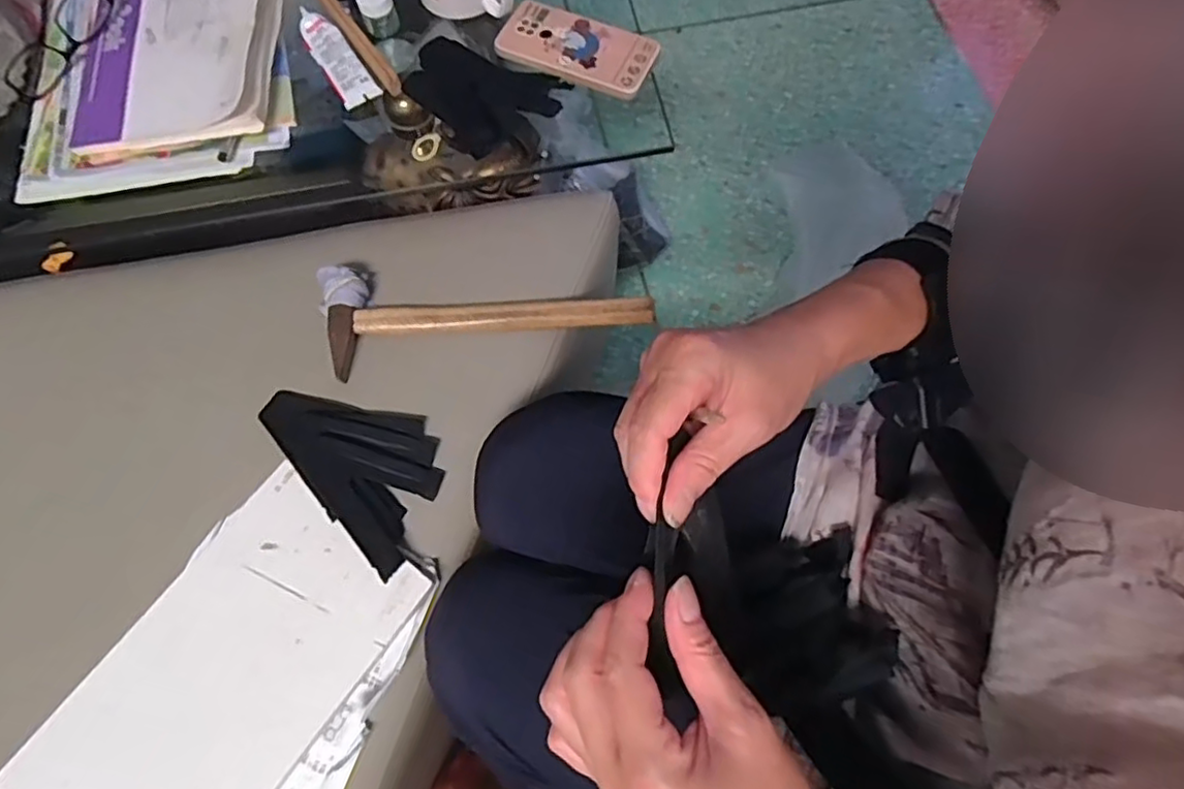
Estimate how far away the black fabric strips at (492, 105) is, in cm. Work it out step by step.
Edge pixels: (418, 55), (560, 111)
Real size parallel to the image plane ~ 14.4 cm
Size in the image = sqrt((560 - 418)**2 + (111 - 55)**2) = 153 px
Focal length ~ 640 px
Distance = focal length * real size / size in the image = 640 * 14.4 / 153 = 60.2 cm
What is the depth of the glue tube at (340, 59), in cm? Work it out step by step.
Edge pixels: (302, 10), (368, 102)
Real size parallel to the image plane ~ 11.8 cm
Size in the image = sqrt((368 - 302)**2 + (102 - 10)**2) = 113 px
Distance = focal length * real size / size in the image = 640 * 11.8 / 113 = 66.8 cm
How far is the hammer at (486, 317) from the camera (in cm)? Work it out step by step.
Edge pixels: (329, 357), (649, 297)
Real size parallel to the image plane ~ 29.6 cm
Size in the image = sqrt((649 - 329)**2 + (357 - 297)**2) = 326 px
Distance = focal length * real size / size in the image = 640 * 29.6 / 326 = 58.1 cm
